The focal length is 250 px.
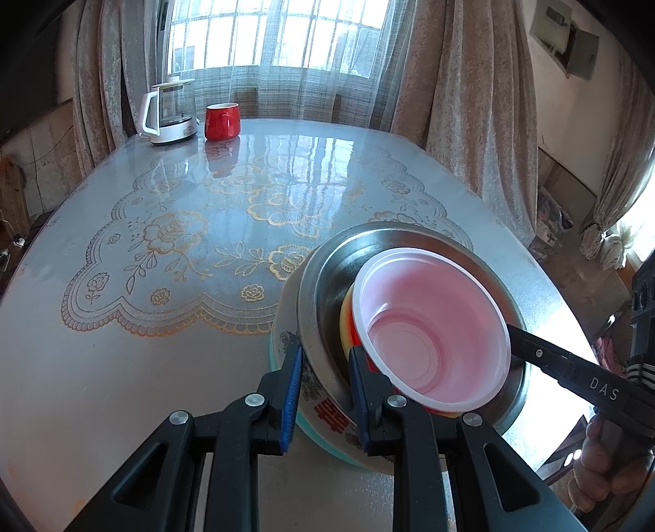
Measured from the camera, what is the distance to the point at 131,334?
171mm

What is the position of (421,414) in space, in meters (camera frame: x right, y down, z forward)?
(0.030, 0.041, 0.068)

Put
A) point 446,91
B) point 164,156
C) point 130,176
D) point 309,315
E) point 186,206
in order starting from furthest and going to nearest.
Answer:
point 446,91 → point 164,156 → point 130,176 → point 186,206 → point 309,315

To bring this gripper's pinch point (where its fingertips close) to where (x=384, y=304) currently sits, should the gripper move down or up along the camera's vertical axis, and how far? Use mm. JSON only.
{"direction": "up", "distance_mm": 21}

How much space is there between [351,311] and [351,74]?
3.730 ft

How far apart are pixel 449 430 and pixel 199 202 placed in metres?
0.368

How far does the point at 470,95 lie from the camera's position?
0.643 meters

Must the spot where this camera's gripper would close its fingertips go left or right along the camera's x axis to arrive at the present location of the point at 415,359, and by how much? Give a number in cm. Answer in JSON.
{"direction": "right", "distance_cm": 6.7}

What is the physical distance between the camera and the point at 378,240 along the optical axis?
18.7 centimetres

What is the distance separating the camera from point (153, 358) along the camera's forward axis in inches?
6.45

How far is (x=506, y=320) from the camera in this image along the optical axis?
0.162m

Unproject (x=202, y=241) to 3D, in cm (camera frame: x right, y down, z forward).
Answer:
(-14.1, -5.1, 26.0)

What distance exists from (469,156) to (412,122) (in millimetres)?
277

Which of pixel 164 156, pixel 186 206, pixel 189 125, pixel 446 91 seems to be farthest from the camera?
pixel 446 91

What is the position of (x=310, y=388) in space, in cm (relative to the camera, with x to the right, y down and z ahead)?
(-0.8, 5.2, 11.9)

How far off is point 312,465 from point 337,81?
1.197 m

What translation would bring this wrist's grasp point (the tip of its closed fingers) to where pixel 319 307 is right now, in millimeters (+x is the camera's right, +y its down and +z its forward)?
(-4, -23, 9)

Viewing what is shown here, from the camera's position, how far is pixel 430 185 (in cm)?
48.8

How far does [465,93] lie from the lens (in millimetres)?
639

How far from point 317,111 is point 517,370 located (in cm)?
111.1

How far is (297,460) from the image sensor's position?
0.140 metres

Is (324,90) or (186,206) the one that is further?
(324,90)

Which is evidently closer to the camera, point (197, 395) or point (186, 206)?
point (197, 395)

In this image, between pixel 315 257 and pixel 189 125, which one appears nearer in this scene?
pixel 315 257

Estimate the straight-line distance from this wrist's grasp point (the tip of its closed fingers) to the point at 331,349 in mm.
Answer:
4

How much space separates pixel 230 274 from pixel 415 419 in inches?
8.44

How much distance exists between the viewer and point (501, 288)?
0.177 meters
